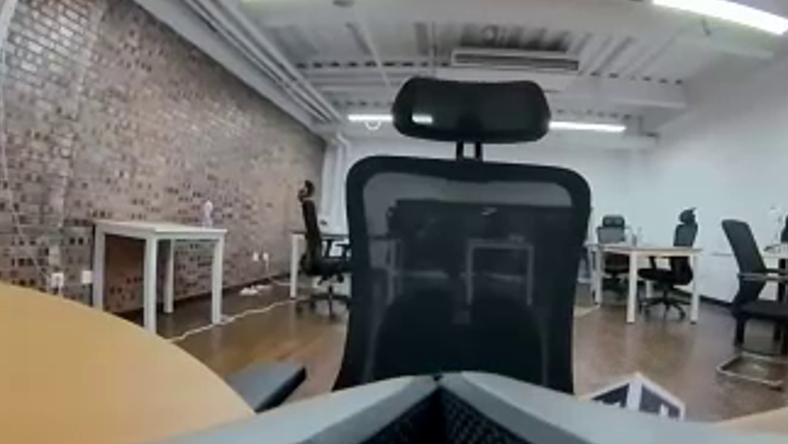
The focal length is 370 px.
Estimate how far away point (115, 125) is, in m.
2.10
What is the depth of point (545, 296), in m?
0.70
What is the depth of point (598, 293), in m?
3.81
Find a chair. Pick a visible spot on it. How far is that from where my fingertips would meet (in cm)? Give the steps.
Where the fingertips would meet: pixel (454, 363), depth ≈ 11.0 cm
Chair: pixel (472, 242), depth ≈ 72.9 cm
Ahead = object depth - fingertip depth = 72.9 - 11.0 = 61.9 cm
Right of the fingertips ≈ 7.7 cm
Down from the fingertips ≈ 4.4 cm
Total distance = √(ahead² + right² + down²) = √(61.9² + 7.7² + 4.4²) = 62.5 cm
